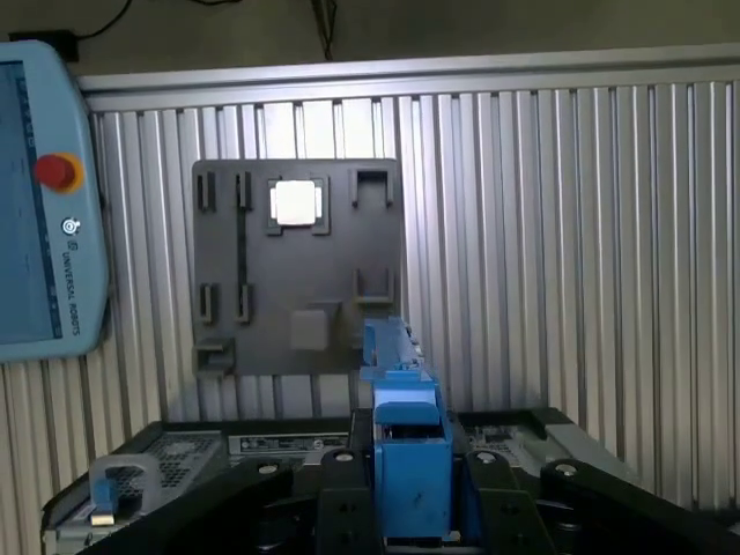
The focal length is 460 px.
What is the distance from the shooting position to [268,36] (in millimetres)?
1234

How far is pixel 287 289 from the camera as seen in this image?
18.05 inches

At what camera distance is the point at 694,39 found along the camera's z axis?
123.7 centimetres

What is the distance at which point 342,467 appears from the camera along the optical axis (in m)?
0.101

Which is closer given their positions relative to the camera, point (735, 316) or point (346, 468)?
point (346, 468)

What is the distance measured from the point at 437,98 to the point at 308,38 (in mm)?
945

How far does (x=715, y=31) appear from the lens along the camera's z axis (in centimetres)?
123.8

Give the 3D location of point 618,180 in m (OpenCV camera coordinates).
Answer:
(0.254, -0.104, 0.461)

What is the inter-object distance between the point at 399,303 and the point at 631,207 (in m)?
0.257

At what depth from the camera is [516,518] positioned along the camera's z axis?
81mm

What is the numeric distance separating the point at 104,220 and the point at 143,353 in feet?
0.459

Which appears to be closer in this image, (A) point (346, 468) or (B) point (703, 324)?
(A) point (346, 468)

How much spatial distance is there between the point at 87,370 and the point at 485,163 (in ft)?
1.505

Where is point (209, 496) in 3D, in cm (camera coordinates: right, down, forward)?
(-3.1, 4.2, 8.8)

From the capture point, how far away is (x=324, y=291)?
1.504 feet

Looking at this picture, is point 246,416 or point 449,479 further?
point 246,416

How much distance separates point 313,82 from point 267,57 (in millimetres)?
917

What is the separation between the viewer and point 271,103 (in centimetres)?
45.2

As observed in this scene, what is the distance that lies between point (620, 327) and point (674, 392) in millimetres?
90

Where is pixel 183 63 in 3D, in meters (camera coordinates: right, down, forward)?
(-0.510, -0.602, 1.235)

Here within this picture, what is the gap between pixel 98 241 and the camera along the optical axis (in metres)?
0.424
